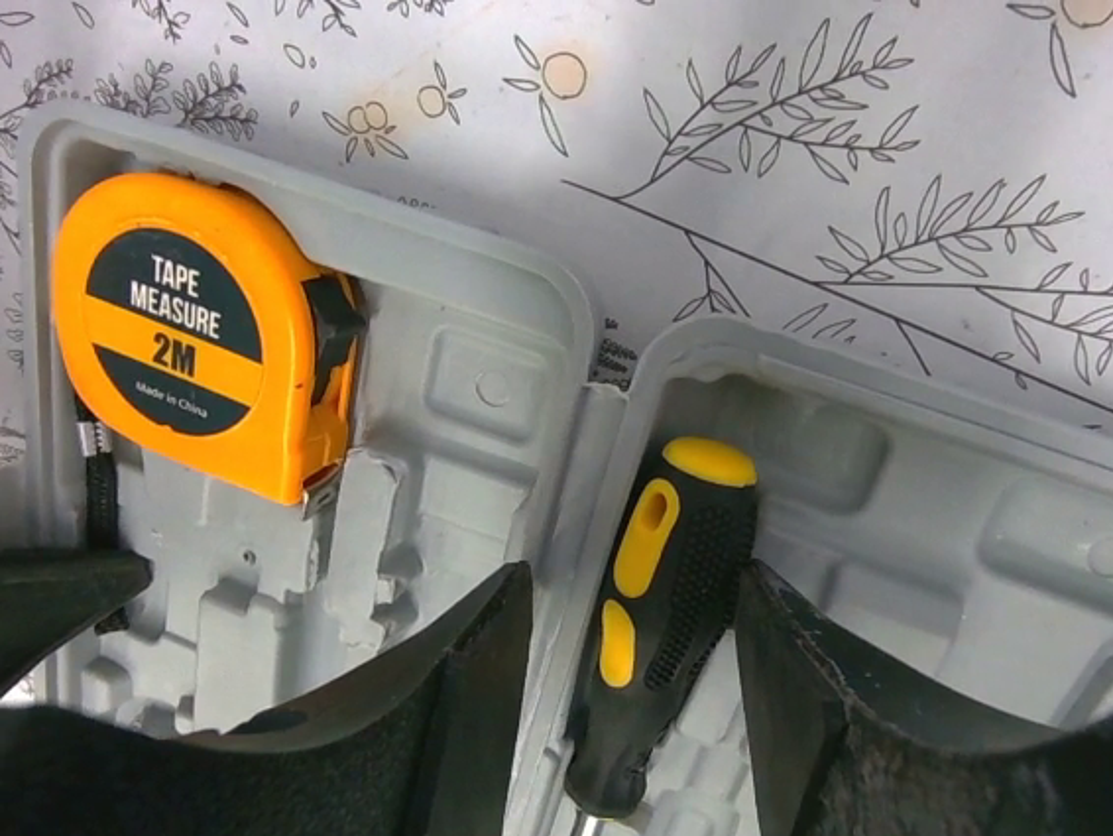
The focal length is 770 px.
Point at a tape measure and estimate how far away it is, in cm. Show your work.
Position in the image: (207, 339)
Endpoints: (54, 265), (353, 385)
Apparent size = sqrt((353 - 54)^2 + (385 - 265)^2) = 322 px
Real size ≈ 6.1 cm
Depth = focal length * real size / apparent size = 770 * 6.1 / 322 = 14.6 cm
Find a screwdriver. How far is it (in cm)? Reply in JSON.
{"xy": [661, 614], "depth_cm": 14.2}
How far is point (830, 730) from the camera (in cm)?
7.3
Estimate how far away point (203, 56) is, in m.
0.16
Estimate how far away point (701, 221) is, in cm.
14.5
